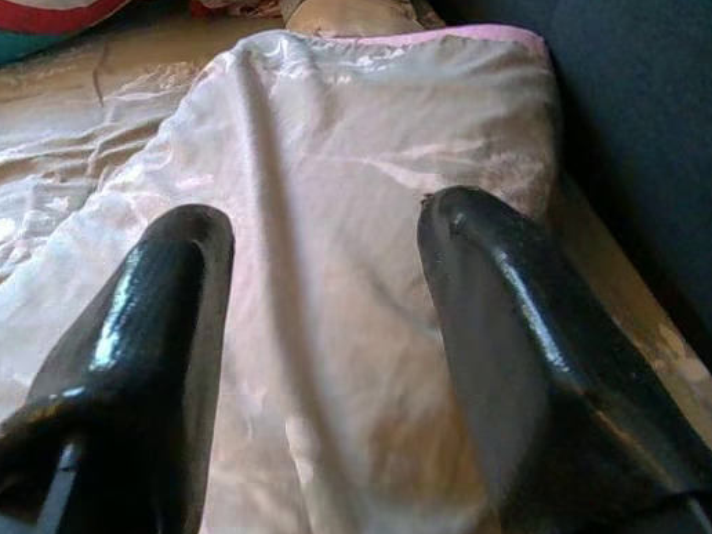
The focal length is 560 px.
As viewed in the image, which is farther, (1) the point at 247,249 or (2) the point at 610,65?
(2) the point at 610,65

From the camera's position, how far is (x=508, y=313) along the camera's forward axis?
67 millimetres

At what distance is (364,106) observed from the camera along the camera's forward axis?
0.450 meters

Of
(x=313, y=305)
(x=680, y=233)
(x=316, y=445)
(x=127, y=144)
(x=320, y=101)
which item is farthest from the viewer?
(x=127, y=144)

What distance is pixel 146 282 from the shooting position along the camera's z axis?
0.215ft

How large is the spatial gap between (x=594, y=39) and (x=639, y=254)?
0.174 meters

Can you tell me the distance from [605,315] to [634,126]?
410mm

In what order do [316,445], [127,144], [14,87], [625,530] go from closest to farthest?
[625,530] < [316,445] < [127,144] < [14,87]

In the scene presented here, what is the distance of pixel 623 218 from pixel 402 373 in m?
0.296

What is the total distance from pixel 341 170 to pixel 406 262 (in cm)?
11.1

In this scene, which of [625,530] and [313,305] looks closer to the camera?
[625,530]

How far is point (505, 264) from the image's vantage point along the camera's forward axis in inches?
2.75

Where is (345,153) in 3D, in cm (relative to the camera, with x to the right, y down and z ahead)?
(-0.8, -8.3, 40.8)

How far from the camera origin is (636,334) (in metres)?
0.424

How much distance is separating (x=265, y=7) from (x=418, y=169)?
1.984 feet

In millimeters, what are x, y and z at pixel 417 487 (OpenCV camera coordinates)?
(25, 91, 226)

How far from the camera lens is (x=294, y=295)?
0.297 m

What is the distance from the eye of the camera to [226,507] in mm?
215

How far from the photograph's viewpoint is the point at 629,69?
16.18 inches

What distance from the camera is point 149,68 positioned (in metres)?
0.795

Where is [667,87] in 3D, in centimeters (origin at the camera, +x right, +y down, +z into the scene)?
(20.4, -11.8, 37.6)

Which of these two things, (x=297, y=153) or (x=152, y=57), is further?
(x=152, y=57)

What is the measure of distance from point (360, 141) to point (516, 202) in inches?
4.94
